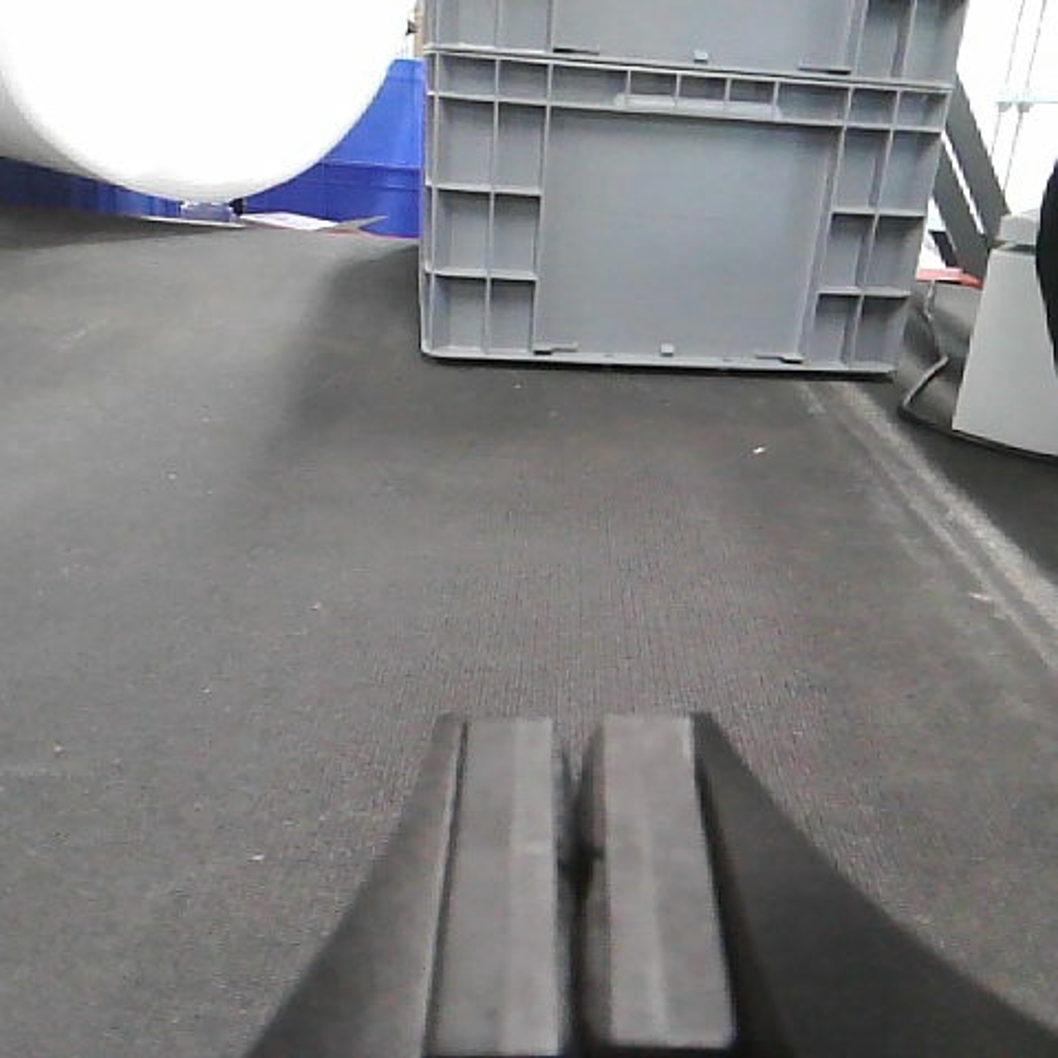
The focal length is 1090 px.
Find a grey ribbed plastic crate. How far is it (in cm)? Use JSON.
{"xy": [686, 186], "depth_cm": 84.2}
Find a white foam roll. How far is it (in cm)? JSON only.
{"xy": [126, 91], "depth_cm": 116.5}
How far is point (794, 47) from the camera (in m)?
0.813
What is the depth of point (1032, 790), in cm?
39.1
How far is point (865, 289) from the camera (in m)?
0.873
